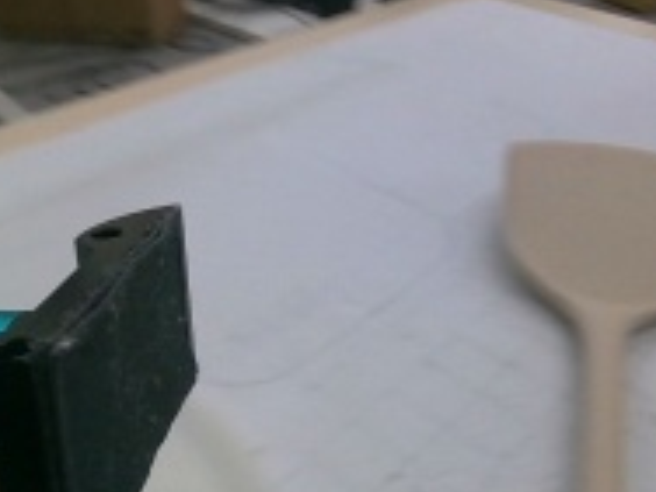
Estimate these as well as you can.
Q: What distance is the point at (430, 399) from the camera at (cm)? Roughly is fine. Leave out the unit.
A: 26
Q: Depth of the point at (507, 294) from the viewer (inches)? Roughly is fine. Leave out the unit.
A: 12
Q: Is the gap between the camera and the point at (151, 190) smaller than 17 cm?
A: No.
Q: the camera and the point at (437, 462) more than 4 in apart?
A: Yes.
